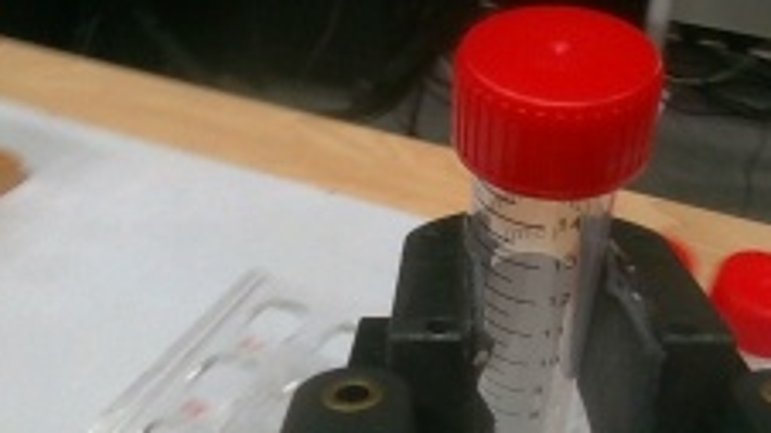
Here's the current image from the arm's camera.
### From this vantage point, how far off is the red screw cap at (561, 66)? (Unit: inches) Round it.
2 in.

